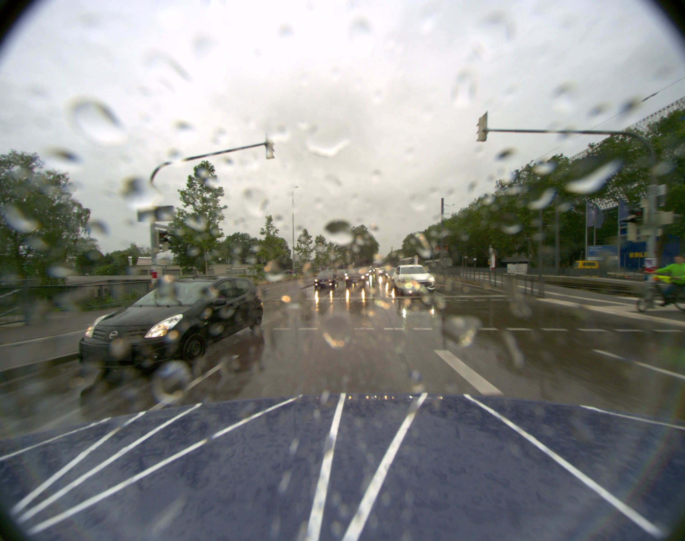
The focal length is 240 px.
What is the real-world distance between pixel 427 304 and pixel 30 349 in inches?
469

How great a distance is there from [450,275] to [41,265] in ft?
137

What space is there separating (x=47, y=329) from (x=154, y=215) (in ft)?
15.7

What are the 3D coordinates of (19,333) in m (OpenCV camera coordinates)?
(-8.79, 1.63, 6.52)

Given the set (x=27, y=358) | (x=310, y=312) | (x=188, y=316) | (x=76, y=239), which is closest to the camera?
(x=188, y=316)

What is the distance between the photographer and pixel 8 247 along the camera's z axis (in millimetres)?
23510

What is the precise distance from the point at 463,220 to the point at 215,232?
70.8 metres

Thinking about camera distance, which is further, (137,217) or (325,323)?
(137,217)

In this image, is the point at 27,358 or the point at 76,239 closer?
the point at 27,358

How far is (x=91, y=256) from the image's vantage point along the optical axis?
57.9 meters

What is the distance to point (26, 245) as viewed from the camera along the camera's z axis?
26.5 metres

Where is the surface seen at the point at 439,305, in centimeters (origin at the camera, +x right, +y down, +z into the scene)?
(409, 138, 1034)

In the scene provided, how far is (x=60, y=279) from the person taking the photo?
27.1 metres

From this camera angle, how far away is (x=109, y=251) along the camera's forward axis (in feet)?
194

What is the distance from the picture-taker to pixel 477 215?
56949 mm

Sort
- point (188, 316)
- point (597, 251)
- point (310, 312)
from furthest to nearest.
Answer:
point (597, 251) → point (310, 312) → point (188, 316)

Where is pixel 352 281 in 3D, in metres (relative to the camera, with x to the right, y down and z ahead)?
(0.75, 0.74, 21.88)

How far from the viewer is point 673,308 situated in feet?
22.7

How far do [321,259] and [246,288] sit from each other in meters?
46.4

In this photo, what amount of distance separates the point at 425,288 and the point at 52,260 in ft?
125

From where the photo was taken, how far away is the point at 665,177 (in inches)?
1109

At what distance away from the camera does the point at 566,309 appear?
28.5ft

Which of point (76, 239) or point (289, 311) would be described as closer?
point (289, 311)
